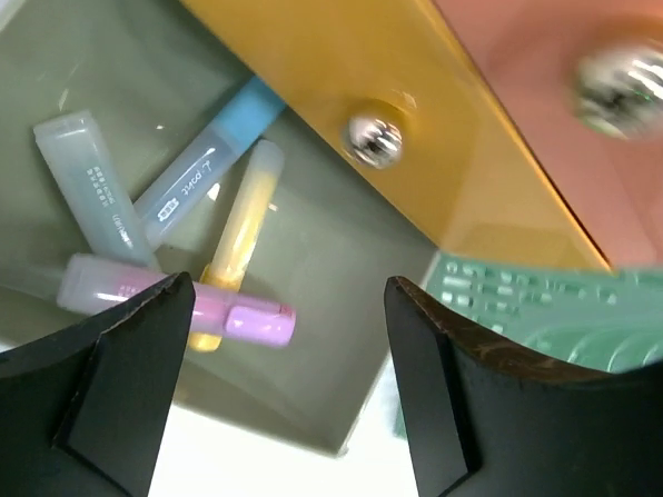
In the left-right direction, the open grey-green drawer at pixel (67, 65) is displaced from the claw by 8.9 centimeters to the left.
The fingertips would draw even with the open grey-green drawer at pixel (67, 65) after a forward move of 7.9 centimeters.
